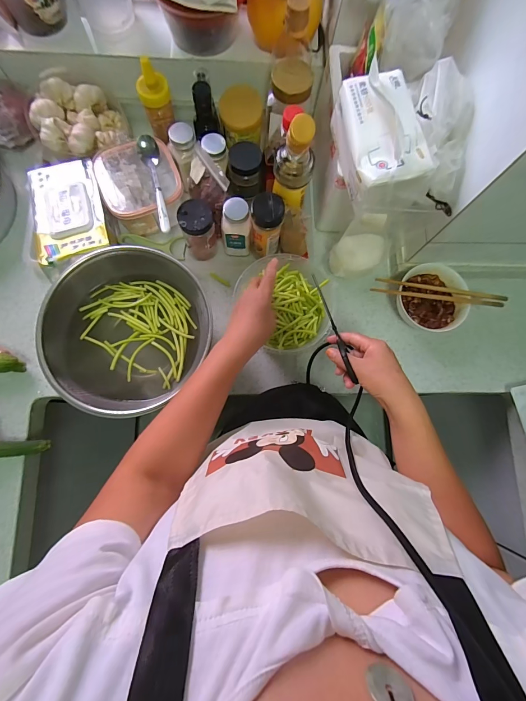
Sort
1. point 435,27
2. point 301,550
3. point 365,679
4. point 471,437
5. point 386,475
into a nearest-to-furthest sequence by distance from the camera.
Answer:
1. point 365,679
2. point 301,550
3. point 386,475
4. point 435,27
5. point 471,437

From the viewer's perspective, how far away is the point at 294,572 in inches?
7.14

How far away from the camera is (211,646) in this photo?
0.159 metres

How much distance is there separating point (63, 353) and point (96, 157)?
35.1 centimetres

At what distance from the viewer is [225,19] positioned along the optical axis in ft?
1.730

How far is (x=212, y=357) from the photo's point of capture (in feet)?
1.345

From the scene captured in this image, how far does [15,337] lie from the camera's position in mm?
594

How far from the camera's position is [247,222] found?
551 millimetres

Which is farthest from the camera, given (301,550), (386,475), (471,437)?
(471,437)

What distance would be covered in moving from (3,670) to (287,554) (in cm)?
14.8

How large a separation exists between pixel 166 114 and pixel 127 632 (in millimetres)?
690

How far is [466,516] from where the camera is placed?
34.7 cm

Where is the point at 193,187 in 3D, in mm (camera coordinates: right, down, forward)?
(-121, -284, 562)

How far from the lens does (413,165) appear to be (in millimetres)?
419

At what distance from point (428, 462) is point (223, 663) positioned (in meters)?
0.300

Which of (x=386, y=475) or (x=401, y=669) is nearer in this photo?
(x=401, y=669)

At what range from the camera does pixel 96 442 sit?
759 mm

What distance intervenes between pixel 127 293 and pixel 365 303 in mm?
441

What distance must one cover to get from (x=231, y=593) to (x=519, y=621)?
0.545ft

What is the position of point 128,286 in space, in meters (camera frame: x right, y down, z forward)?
(-0.228, -0.109, 0.547)

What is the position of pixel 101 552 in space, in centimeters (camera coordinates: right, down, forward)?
(-10.9, 13.6, 21.8)

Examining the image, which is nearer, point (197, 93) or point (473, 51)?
point (473, 51)
